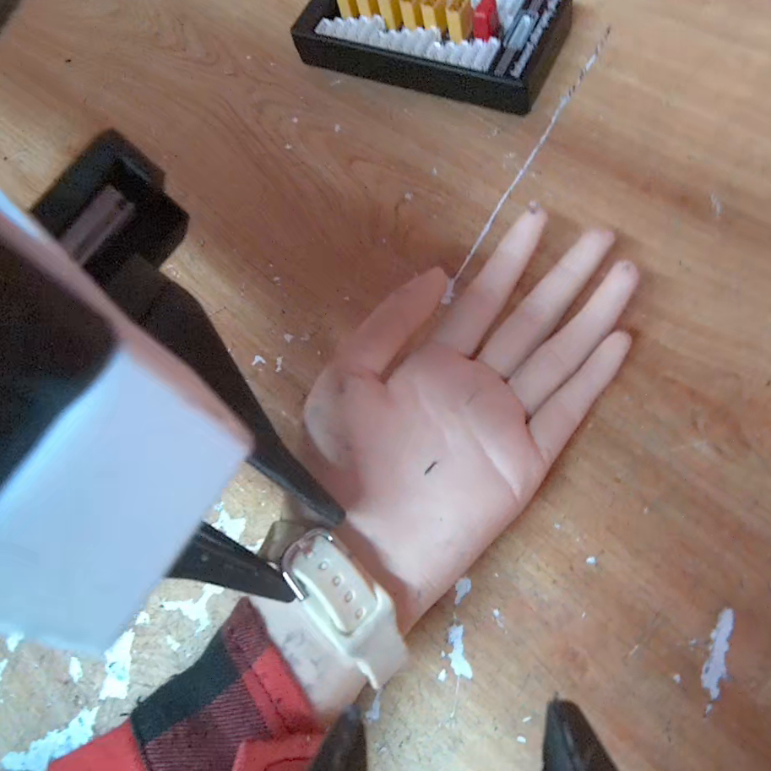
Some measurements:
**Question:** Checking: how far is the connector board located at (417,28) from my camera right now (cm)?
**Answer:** 30.7 centimeters.

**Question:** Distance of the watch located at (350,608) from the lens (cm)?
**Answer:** 16.9 centimeters.

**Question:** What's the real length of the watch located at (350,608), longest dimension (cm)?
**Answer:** 5.0 centimeters.

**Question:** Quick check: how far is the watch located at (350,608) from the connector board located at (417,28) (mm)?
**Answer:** 285 millimeters.

